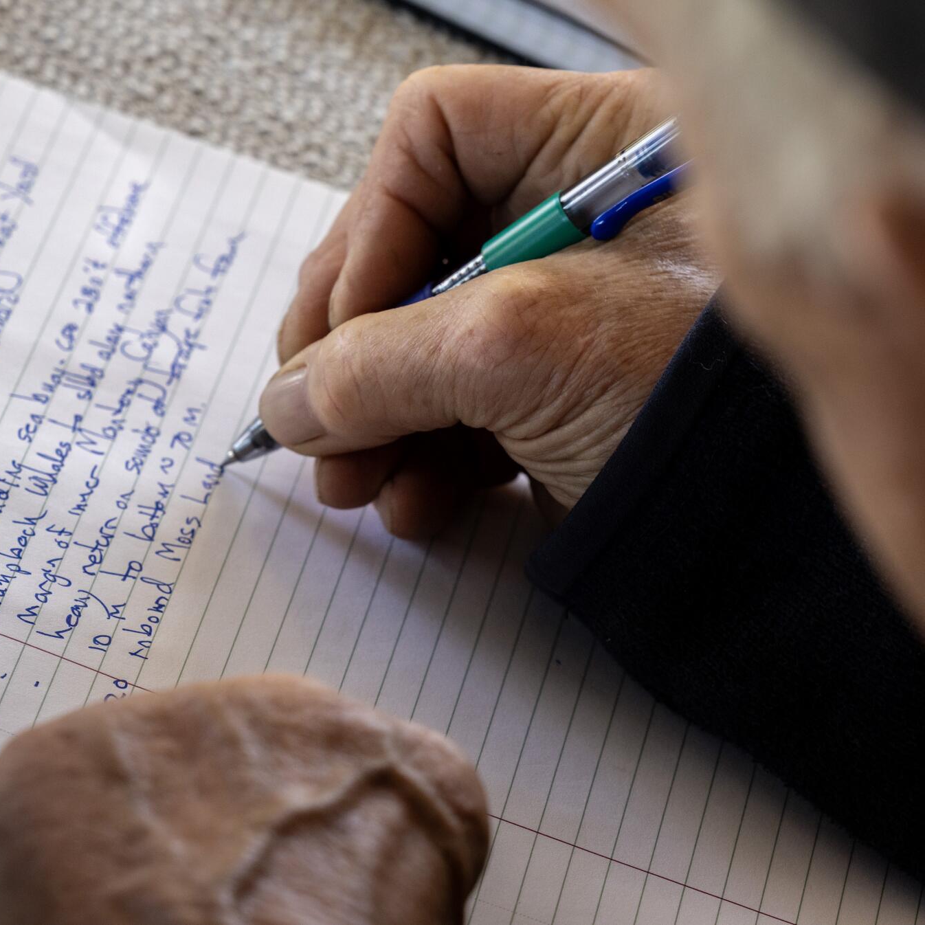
depth of the pen: 35.3 centimetres.
the surface at (x=172, y=556) depth value: 36.2 centimetres.
the surface at (x=814, y=270) observed depth: 19.3 centimetres.
the surface at (x=432, y=13) depth value: 48.1 centimetres.
camera range to the surface at (x=161, y=302): 40.5 centimetres.
real distance the pen located at (x=550, y=231) to the surface at (x=814, y=270): 16.2 centimetres.
